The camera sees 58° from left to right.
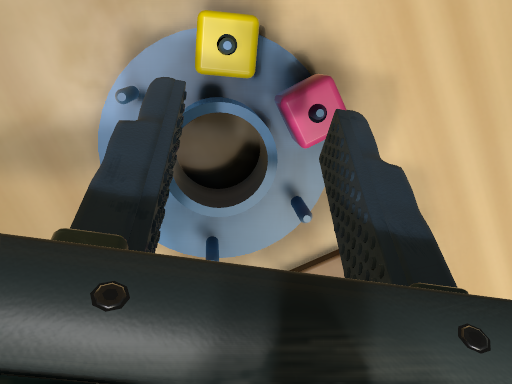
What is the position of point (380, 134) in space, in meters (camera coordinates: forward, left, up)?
(0.225, -0.060, 0.028)

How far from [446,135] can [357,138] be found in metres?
0.115

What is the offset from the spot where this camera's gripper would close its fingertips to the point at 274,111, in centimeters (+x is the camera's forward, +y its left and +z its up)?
(6.1, -0.8, 1.4)

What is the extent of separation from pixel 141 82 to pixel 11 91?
5.7cm

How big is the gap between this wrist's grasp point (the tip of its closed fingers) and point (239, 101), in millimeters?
61

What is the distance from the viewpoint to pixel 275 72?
0.680ft

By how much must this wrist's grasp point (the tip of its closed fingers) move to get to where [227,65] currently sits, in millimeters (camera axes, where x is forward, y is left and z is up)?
(30, 11, 27)

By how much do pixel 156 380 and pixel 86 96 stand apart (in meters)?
0.180

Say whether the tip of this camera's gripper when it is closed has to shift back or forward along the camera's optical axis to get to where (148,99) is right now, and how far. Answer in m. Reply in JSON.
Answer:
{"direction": "back", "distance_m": 0.023}

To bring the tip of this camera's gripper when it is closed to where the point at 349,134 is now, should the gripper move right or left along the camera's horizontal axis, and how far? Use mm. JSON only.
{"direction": "right", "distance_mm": 27}

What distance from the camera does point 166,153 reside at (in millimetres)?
109

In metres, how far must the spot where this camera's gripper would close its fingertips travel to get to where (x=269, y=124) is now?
0.063

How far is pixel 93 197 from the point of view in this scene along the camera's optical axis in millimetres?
91

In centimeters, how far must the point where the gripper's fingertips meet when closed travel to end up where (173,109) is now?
3.4

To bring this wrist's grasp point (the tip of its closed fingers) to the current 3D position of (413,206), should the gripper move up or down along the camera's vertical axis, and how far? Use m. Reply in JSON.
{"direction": "down", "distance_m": 0.026}

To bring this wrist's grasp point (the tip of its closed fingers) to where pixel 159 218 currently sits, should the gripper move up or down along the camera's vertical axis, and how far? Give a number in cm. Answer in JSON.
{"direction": "down", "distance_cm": 2.9}

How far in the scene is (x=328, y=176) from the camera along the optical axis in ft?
0.467

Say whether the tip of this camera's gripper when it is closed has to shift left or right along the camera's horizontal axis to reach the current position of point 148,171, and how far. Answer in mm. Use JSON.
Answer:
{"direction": "left", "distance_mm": 24}

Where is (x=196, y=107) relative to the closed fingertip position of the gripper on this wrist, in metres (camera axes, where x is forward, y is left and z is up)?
(0.032, 0.024, 0.011)

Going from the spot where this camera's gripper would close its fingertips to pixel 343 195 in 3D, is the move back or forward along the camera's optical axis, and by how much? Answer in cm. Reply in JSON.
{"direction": "back", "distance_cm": 2.4}
